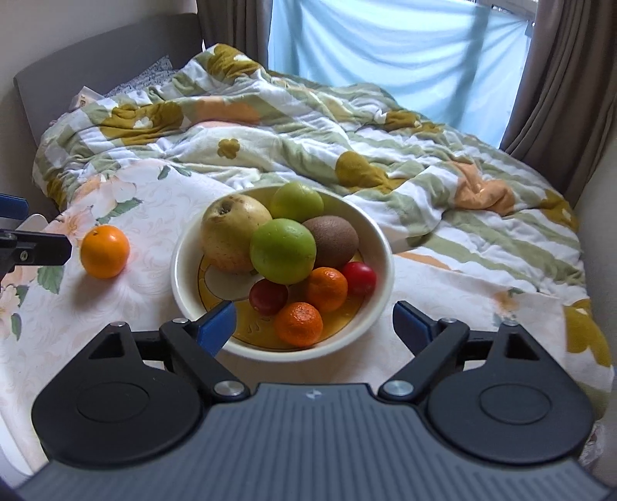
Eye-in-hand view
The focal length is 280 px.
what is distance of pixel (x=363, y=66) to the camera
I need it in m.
approximately 1.251 metres
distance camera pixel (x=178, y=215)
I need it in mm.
approximately 323 millimetres
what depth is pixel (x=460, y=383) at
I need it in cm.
approximately 5.3 centimetres
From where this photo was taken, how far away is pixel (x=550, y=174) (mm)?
approximately 933 millimetres
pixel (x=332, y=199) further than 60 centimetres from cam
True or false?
false
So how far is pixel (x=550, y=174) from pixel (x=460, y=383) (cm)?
approximately 138.9 centimetres
